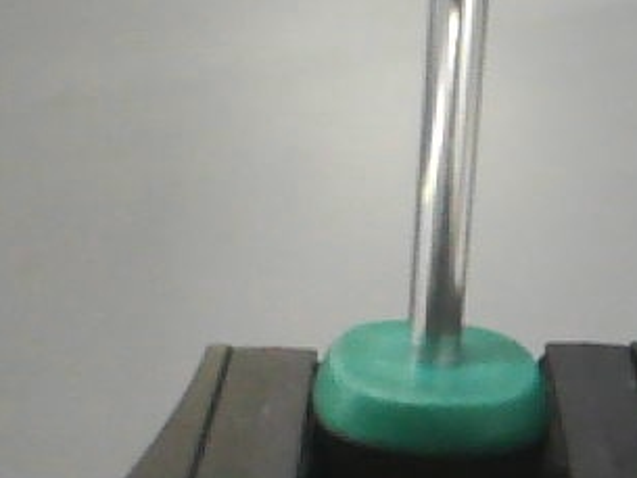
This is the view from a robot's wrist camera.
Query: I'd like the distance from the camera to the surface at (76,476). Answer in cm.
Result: 142.5
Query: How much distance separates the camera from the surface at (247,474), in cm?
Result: 10.3
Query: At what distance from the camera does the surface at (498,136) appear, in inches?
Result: 62.8
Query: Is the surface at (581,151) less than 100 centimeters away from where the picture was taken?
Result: no
